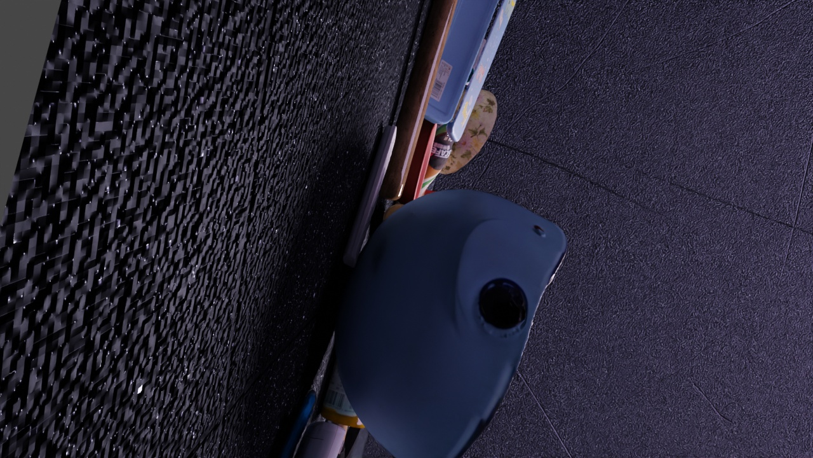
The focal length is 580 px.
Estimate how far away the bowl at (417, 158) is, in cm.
74.5
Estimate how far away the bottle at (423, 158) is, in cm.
83.6
